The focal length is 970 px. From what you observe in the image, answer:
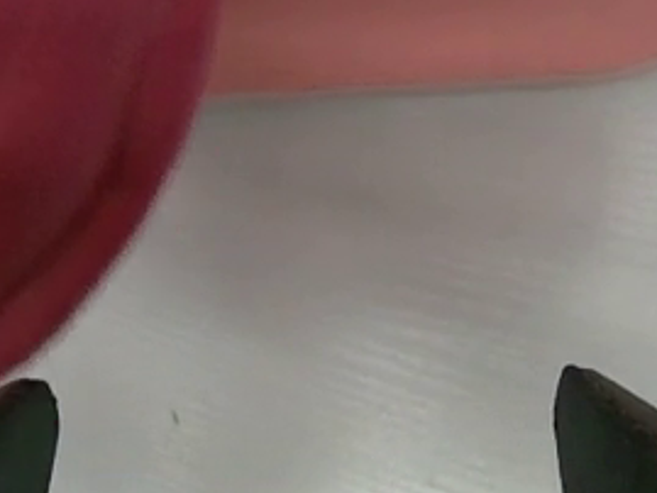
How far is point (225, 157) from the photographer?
1.003 ft

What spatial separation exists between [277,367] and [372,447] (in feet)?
0.127

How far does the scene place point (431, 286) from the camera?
283mm

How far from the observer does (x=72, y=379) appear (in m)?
0.328

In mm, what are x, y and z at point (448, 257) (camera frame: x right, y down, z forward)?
(35, 3, 281)

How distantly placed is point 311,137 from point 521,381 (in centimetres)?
9.6

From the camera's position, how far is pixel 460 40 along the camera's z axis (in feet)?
0.834

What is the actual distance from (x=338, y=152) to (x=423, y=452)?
3.67 inches

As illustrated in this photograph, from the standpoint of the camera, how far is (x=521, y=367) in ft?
0.901

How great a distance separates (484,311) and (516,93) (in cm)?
6.2

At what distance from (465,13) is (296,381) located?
12.2 cm

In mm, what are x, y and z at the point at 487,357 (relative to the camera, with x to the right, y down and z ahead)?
(46, 32, 278)

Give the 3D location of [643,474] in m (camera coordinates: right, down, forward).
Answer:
(0.035, 0.026, 0.108)

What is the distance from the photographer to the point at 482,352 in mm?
278

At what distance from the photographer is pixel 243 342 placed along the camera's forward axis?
30.5cm

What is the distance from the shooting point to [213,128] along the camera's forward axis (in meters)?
0.307

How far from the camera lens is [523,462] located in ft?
0.902

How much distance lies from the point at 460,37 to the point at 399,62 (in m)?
0.018
